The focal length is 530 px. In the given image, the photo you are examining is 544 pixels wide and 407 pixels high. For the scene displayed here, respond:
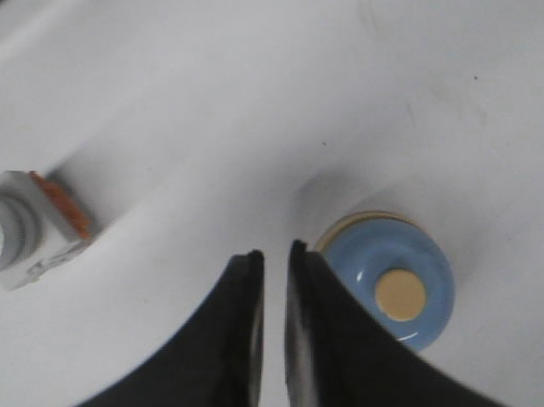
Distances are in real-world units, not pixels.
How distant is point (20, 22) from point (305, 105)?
140 millimetres

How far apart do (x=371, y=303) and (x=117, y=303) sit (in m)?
0.116

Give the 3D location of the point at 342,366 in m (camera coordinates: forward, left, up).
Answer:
(0.072, -0.009, -0.022)

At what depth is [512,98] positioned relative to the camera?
0.817 feet

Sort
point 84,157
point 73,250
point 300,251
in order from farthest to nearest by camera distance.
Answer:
point 84,157 → point 73,250 → point 300,251

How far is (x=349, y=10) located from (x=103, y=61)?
4.71 inches

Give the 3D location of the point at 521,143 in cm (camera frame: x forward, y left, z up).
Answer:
(24.9, -11.8, 2.9)

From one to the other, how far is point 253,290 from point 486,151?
18.4cm

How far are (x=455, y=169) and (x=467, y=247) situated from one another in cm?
3.7

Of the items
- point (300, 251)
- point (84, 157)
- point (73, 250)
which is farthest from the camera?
point (84, 157)

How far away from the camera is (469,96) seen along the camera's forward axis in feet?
0.816

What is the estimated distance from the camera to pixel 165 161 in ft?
0.814

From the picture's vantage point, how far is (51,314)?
24.8 centimetres

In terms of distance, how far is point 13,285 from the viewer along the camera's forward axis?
20.2 centimetres

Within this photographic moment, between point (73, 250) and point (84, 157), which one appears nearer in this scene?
point (73, 250)

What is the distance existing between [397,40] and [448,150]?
0.058 m

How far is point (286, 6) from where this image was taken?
0.247 meters

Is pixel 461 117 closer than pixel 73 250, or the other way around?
pixel 73 250

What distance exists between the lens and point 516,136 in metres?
0.249

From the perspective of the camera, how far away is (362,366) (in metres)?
0.072

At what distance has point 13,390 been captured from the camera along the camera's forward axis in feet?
0.814

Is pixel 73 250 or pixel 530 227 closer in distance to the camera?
pixel 73 250

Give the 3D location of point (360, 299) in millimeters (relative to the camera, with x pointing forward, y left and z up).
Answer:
(219, -36, -39)
